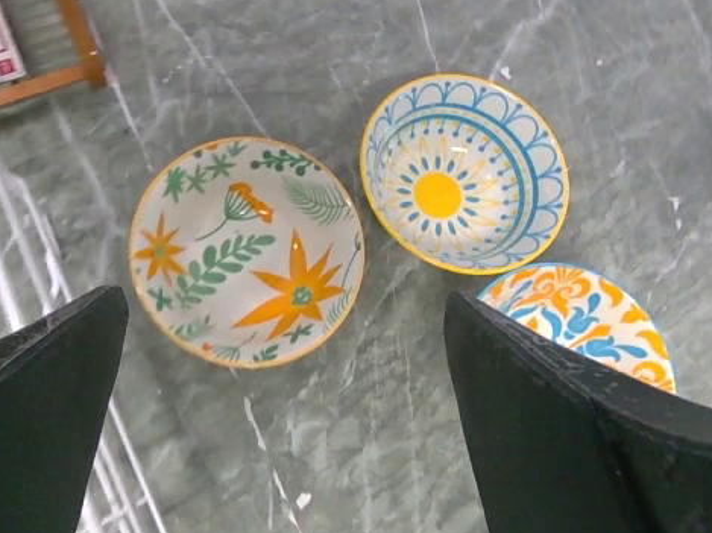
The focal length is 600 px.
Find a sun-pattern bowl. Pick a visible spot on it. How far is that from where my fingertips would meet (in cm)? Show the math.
Where the fingertips would meet: at (293, 305), depth ~ 14.9 cm
Sun-pattern bowl: at (463, 166), depth ~ 38.5 cm
Forward = object depth - fingertip depth = 38.5 - 14.9 = 23.6 cm
Right of the fingertips ~ 11.2 cm
Down from the fingertips ~ -6.0 cm
Distance = sqrt(forward**2 + right**2 + down**2) = sqrt(23.6**2 + 11.2**2 + (-6.0)**2) = 26.8 cm
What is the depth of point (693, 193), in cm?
41.3
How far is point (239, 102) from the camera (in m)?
0.39
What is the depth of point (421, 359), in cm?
35.6
